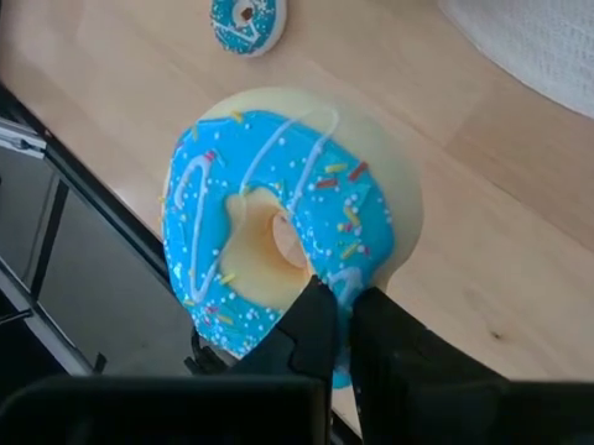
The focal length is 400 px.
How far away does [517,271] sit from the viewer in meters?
0.21

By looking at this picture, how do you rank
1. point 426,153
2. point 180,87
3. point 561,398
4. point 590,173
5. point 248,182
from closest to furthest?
point 561,398, point 248,182, point 590,173, point 426,153, point 180,87

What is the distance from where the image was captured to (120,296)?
1.73m

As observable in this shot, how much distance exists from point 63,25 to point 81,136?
0.10 meters

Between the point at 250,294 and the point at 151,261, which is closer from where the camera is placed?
the point at 250,294

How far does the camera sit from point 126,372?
184.1cm

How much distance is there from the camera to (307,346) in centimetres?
6.3

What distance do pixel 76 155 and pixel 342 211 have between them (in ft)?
1.19

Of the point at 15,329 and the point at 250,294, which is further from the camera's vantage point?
the point at 15,329

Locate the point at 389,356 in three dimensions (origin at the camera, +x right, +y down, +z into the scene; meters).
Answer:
(0.014, 0.020, 0.060)

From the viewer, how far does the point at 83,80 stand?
348 millimetres

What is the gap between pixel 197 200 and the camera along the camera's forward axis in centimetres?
10.8

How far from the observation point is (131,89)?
0.32 m

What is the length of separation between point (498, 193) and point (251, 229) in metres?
0.15

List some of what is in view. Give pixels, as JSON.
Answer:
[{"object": "large blue-iced donut", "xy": [277, 235]}]

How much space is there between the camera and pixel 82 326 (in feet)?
6.37

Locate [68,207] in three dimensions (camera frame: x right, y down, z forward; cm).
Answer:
(-101.3, -6.9, 178.0)

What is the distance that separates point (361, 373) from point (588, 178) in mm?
174
